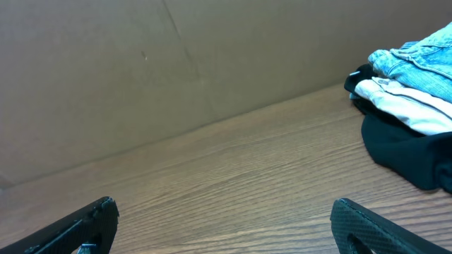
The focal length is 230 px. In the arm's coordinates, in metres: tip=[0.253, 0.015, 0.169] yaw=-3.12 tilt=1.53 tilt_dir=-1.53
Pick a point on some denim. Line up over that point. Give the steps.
Denim: at (417, 64)
Spot straight below the gripper: below the picture
Gap right in the picture ≈ 0.281 m
Gap up in the picture ≈ 0.296 m
Picture right, in the arm's axes = (cos(yaw), sin(yaw)) = (cos(-3.12), sin(-3.12)) = (-1.000, -0.022)
Picture up, in the arm's axes = (-sin(yaw), cos(yaw)) = (0.022, -1.000)
Move = gap right × picture right + gap up × picture up = 0.281 × (-1.000, -0.022) + 0.296 × (0.022, -1.000) = (-0.274, -0.302) m
Target = tip + move = (0.253, 0.015) + (-0.274, -0.302) = (-0.021, -0.287) m
Distance to move = √((-0.274)² + (-0.302)²) = 0.408 m
Lined up to begin with (within 0.02 m)? 0.408 ≥ 0.02, so no
